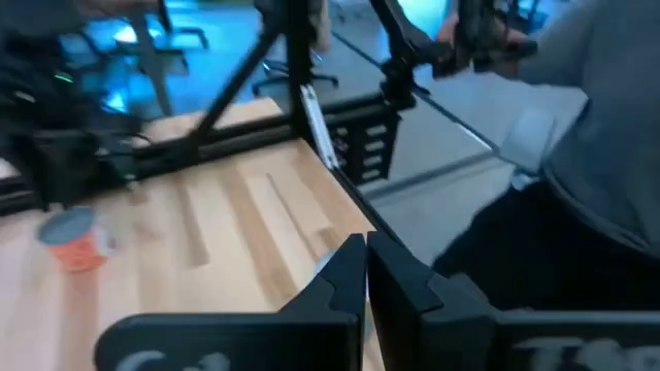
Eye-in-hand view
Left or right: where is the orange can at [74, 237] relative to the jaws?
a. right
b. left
b.
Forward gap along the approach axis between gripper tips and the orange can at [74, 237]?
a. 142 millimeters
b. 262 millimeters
b.
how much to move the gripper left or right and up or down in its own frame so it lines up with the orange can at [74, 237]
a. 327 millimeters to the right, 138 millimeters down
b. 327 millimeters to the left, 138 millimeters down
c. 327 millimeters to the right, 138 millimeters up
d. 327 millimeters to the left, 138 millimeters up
b.
